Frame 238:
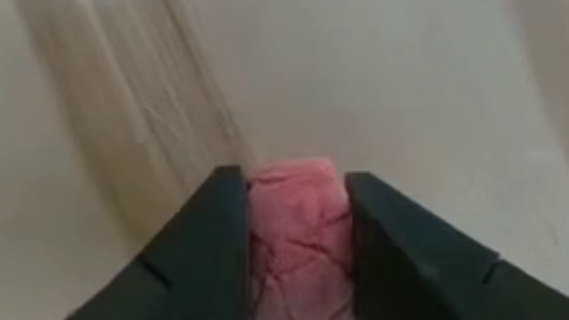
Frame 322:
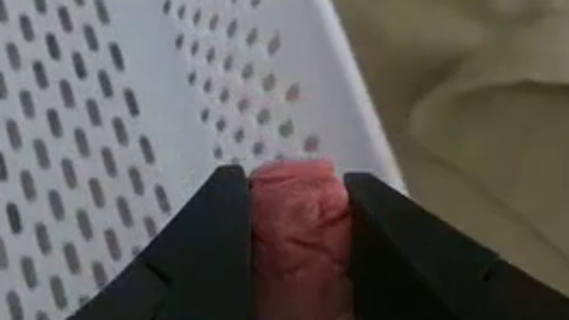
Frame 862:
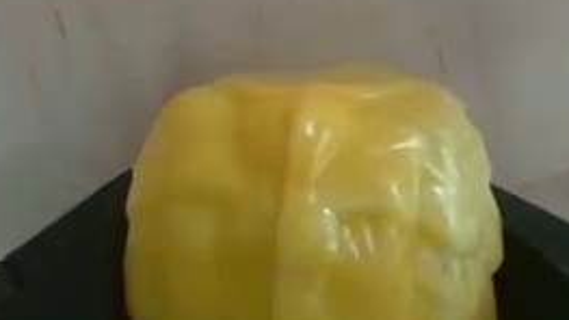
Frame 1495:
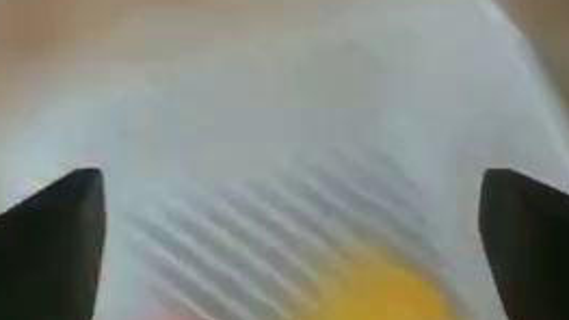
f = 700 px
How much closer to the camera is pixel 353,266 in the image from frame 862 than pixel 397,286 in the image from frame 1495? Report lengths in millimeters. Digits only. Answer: 141
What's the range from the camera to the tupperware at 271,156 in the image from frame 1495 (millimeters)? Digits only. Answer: 267
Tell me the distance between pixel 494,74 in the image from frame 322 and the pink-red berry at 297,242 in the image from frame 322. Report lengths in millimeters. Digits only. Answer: 116
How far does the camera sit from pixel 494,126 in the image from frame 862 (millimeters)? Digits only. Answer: 119
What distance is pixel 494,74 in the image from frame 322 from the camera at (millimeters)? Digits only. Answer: 193
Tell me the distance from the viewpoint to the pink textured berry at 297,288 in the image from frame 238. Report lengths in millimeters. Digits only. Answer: 101
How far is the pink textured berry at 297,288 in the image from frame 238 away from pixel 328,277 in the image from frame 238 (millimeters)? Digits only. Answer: 5
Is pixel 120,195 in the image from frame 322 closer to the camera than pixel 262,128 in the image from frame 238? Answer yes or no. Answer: No
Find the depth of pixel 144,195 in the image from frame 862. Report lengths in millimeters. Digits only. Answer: 86
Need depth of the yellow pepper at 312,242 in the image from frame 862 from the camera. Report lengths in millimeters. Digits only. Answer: 79
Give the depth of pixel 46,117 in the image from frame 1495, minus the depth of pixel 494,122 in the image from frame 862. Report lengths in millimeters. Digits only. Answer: 155
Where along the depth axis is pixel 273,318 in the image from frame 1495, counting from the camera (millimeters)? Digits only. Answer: 251
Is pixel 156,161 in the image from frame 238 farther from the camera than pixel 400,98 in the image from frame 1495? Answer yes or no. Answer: No
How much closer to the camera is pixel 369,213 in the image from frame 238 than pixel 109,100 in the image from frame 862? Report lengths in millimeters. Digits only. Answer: 24
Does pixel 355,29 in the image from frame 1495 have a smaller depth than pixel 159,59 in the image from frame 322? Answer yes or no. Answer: No
